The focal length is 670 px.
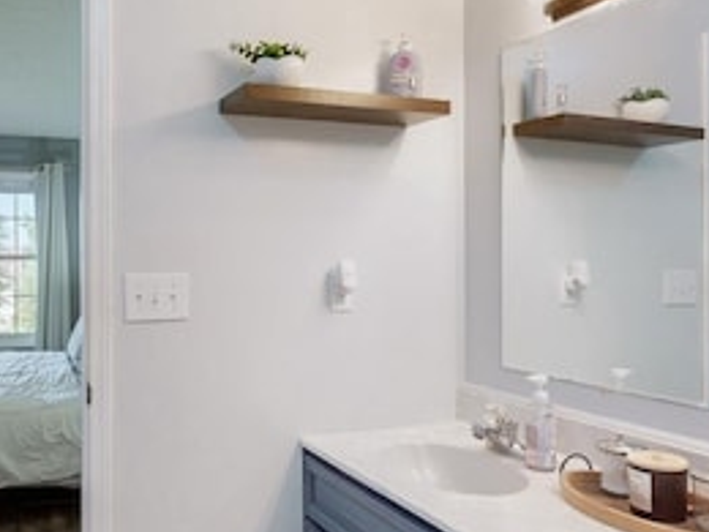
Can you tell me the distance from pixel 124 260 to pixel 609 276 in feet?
3.94

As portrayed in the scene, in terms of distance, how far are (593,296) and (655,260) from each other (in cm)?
18

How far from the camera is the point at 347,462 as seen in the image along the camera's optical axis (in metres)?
1.68

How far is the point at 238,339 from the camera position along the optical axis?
1.80m

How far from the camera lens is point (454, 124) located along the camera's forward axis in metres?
2.13

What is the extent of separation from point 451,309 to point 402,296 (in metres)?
0.17

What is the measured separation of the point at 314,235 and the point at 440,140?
0.50m

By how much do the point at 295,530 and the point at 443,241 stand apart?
3.13ft

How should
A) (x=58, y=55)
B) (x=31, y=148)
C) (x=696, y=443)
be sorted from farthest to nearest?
(x=31, y=148) > (x=58, y=55) > (x=696, y=443)

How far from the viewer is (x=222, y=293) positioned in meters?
1.77

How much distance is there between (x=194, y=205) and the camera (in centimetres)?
173

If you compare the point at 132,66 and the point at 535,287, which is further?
the point at 535,287

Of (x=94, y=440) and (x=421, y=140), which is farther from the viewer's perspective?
(x=421, y=140)

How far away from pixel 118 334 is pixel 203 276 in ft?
0.89

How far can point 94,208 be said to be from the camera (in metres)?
1.59

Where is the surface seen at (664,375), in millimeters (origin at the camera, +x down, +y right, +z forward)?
(240, 649, 1648)

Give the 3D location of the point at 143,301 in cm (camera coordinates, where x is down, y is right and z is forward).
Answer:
(9, -56, 166)

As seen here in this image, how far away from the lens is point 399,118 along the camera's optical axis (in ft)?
6.41

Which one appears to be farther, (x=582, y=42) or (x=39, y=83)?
(x=39, y=83)

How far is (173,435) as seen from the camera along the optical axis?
172 cm

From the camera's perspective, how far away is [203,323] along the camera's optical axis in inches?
68.8

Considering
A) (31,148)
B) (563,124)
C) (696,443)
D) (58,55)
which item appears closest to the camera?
(696,443)

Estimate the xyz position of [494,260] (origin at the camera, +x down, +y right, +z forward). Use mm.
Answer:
(-16, 372, 2043)
